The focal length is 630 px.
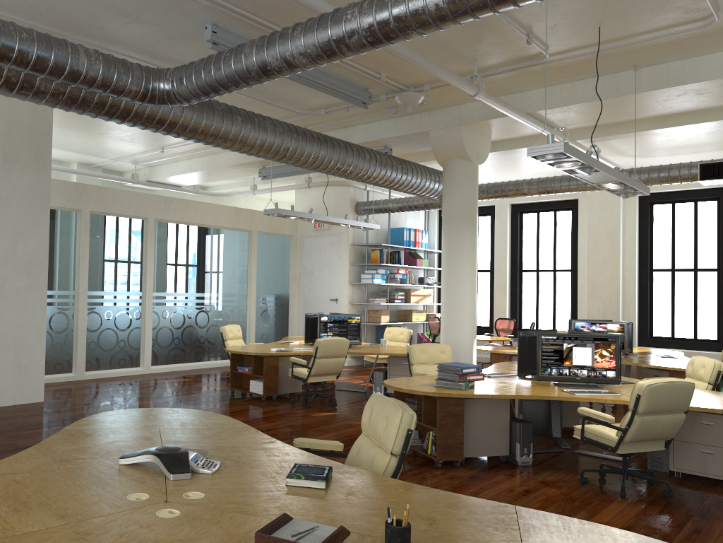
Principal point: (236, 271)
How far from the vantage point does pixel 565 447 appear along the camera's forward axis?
6.91 m

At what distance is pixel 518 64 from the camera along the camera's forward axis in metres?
7.42

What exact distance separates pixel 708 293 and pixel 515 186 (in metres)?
11.8

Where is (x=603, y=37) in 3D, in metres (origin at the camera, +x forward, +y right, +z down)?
(6.67, 3.91, -2.48)

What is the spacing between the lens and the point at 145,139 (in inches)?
462

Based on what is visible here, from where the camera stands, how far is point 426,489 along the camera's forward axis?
9.78 feet

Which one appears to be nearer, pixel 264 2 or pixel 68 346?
pixel 264 2

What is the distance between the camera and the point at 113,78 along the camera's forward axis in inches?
214

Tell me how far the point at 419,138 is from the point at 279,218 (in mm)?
5412

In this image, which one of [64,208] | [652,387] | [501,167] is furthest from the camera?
[501,167]

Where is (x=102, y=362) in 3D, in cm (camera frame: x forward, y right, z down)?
(1155, -248, 167)

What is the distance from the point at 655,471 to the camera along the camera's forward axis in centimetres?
610

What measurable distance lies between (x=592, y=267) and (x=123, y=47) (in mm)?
11567

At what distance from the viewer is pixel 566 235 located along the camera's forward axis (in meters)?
20.5

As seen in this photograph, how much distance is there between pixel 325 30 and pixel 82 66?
6.75 ft

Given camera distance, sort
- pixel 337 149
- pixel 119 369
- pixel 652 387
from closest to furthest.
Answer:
pixel 652 387
pixel 337 149
pixel 119 369

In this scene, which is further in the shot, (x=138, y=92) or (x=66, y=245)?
(x=66, y=245)

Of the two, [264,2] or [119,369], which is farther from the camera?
[119,369]

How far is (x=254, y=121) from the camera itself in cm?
738

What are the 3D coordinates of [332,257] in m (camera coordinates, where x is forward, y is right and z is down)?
(14.64, 2.26, -0.34)

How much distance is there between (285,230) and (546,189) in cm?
594

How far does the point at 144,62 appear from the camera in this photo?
24.9ft

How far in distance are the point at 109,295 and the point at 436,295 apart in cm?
930
